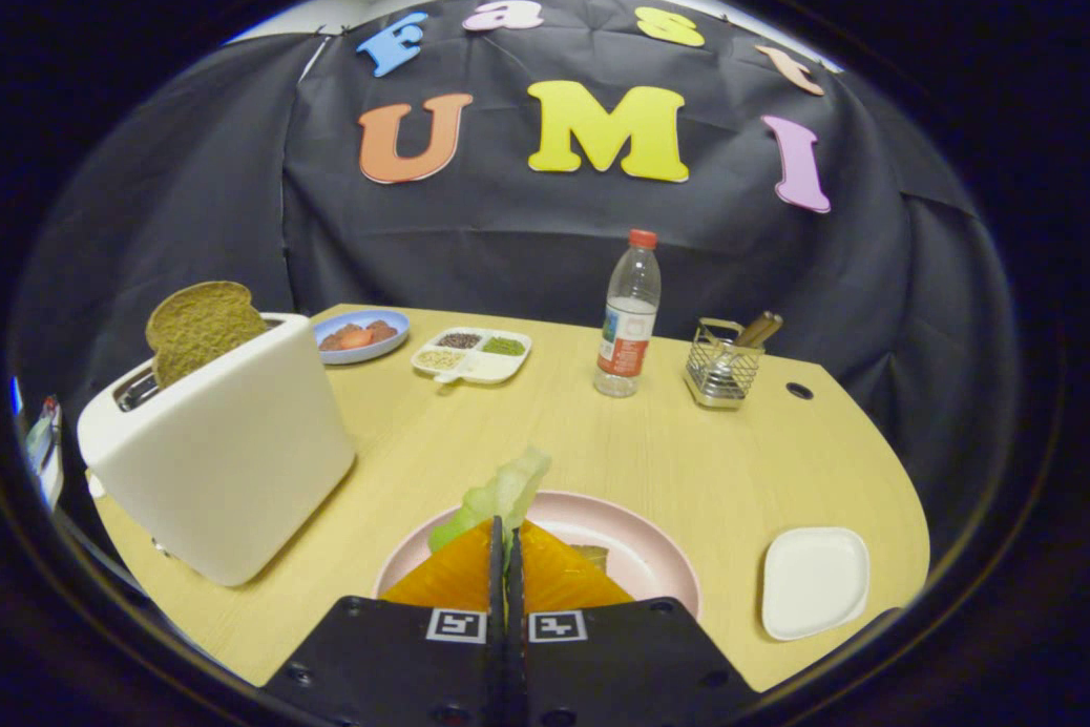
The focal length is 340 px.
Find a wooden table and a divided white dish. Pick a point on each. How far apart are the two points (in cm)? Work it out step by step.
Wooden table: at (573, 440), depth: about 35.5 cm
Divided white dish: at (472, 355), depth: about 50.3 cm
Gap across the image: about 17.2 cm
Depth gap = 50.3 - 35.5 = 14.8 cm
Total distance = sqrt(gap across the image^2 + depth gap^2) = sqrt(17.2^2 + 14.8^2) = 22.7 cm
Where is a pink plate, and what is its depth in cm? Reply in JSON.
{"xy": [641, 551], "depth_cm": 20.5}
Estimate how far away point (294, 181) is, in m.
0.654
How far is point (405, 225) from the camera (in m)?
0.730
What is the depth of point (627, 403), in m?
0.424
